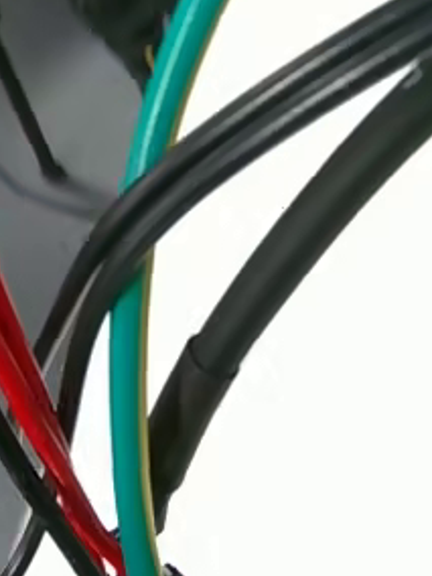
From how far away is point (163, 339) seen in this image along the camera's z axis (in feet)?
1.438

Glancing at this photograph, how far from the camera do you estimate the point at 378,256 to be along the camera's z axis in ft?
1.345

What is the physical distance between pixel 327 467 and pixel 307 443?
0.050ft

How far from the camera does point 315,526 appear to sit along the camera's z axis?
381 mm

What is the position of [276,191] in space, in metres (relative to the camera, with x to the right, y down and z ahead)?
(0.033, -0.053, 0.436)

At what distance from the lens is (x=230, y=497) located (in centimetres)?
40.2

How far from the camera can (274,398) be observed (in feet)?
1.340

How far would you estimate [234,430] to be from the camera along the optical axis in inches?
16.21

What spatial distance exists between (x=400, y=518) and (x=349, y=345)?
85mm

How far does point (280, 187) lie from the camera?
0.437m

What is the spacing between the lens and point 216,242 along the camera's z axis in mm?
443

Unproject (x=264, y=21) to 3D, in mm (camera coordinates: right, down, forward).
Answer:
(29, -163, 484)

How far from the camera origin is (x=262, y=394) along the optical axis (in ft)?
1.351

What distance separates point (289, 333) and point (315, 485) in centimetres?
7.8

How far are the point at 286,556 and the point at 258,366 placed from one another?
9.5 cm

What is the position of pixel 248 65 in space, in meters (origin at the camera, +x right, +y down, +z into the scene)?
(0.019, -0.134, 0.478)
